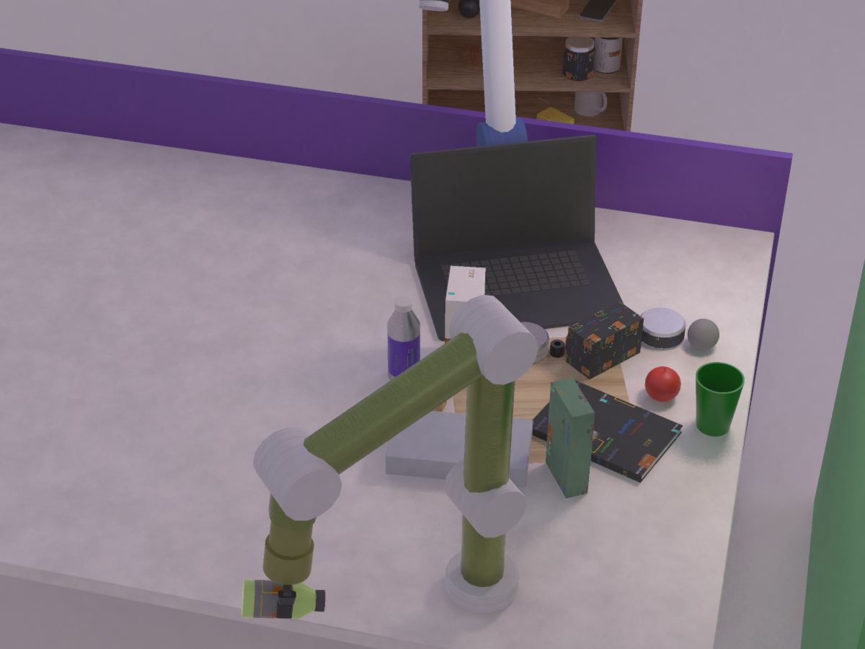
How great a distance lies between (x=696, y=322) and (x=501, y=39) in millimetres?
634

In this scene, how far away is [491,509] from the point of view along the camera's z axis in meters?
2.33

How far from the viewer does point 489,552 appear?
2.41m

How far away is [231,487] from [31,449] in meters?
0.35

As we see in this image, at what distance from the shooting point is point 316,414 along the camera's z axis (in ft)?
9.21

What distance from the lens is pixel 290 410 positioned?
2.82 metres

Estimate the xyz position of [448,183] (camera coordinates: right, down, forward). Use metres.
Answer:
(0.030, -0.263, 3.076)

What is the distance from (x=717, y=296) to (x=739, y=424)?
358 millimetres

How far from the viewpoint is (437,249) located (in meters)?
3.13

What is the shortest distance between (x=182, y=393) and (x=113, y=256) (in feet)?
1.44

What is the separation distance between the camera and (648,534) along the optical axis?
8.500 ft

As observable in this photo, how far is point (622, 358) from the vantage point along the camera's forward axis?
291.4cm

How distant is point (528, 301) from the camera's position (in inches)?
119.69

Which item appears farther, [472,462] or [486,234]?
[486,234]

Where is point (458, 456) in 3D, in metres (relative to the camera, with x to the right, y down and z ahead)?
(0.041, 0.213, 2.671)

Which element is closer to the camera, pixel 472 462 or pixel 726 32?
pixel 472 462

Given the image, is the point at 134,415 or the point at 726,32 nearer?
the point at 134,415
